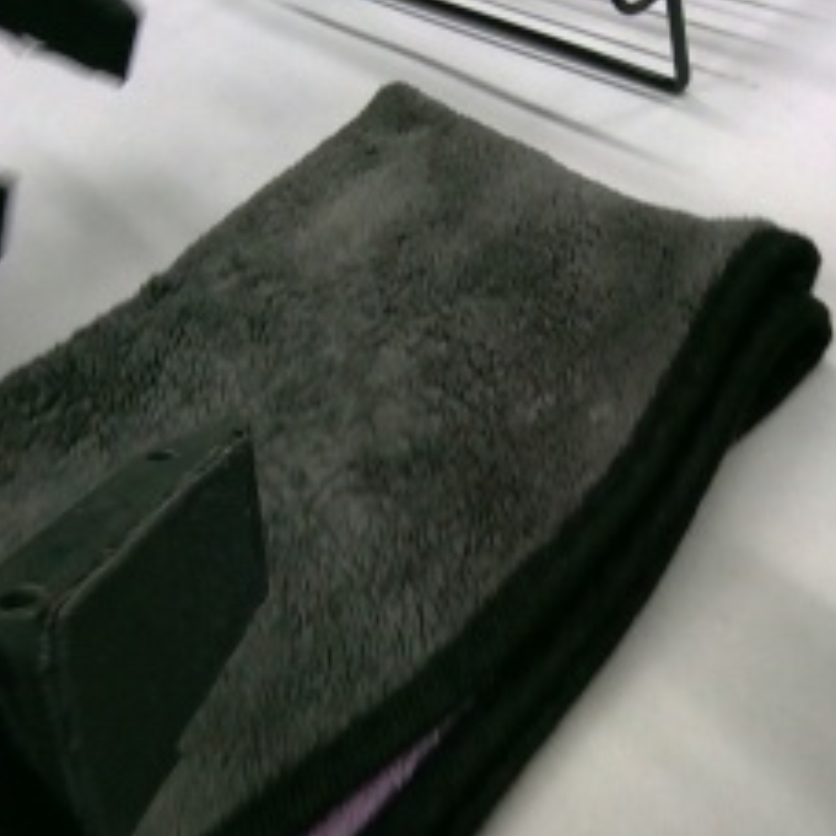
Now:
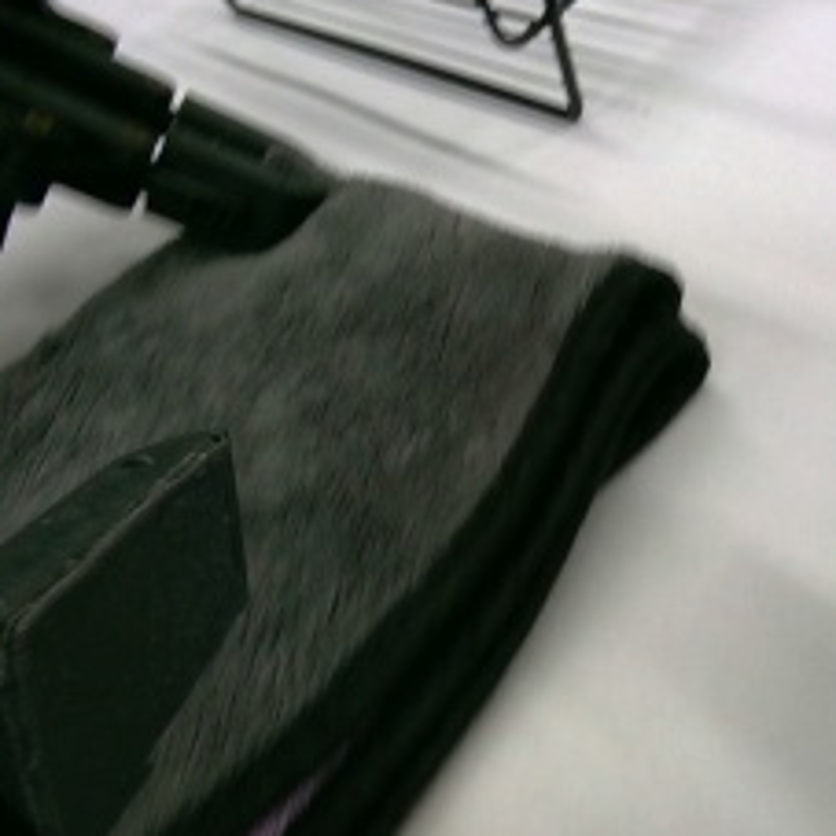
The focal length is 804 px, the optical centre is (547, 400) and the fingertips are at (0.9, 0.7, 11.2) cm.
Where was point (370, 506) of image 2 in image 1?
[496, 463]
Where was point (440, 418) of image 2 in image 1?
[564, 381]
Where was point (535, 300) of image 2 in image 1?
[664, 267]
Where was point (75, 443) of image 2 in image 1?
[188, 390]
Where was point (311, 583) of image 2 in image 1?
[438, 535]
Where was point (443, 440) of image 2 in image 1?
[568, 402]
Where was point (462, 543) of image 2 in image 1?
[596, 500]
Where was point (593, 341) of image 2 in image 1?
[731, 308]
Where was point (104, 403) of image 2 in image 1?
[216, 350]
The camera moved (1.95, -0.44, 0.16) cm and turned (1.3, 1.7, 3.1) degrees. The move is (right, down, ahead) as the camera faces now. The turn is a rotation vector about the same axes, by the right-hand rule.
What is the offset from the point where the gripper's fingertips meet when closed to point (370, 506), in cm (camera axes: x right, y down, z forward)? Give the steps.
In image 1: (496, 463)
Lens distortion: small
Corrected for the turn = (496, 463) rotated by (-1.3, -1.7, -3.1) degrees = (476, 485)
Shift in x = 476 - 370 = 106 px
Pixels from centre = 476 - 547 = -71 px
Depth = (focal length * move right - pixels from centre * move ahead) / shift = (804 * 1.95 - (-71) * 0.16) / 106 = (1567.8 - (-11.36)) / 106 = 1579.16 / 106 = 14.9 cm
Right of the camera = (x - centre x) * depth / focal length = (370 - 547) * 14.9 / 804 = -3.3 cm
Down from the camera = (y - centre y) * depth / focal length = (506 - 400) * 14.9 / 804 = 2.0 cm
Offset = (right, down, depth) - fingertips = (-3.3, 2.0, 14.9) - (0.9, 0.7, 11.2) = (-4.2, 1.3, 3.7) cm
If I closed now, would that point be between the fingertips? no
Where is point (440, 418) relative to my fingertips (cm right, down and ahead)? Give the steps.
In image 1: (564, 381)
Lens distortion: small
Corrected for the turn = (564, 381) rotated by (-1.3, -1.7, -3.1) degrees = (540, 399)
Shift in x = 540 - 440 = 100 px
Pixels from centre = 540 - 547 = -7 px
Depth = (focal length * move right - pixels from centre * move ahead) / shift = (804 * 1.95 - (-7) * 0.16) / 100 = (1567.8 - (-1.12)) / 100 = 1568.92 / 100 = 15.7 cm
Right of the camera = (x - centre x) * depth / focal length = (440 - 547) * 15.7 / 804 = -2.1 cm
Down from the camera = (y - centre y) * depth / focal length = (418 - 400) * 15.7 / 804 = 0.4 cm
Offset = (right, down, depth) - fingertips = (-2.1, 0.4, 15.7) - (0.9, 0.7, 11.2) = (-3.0, -0.3, 4.5) cm
If I closed now, would that point be between the fingertips? no
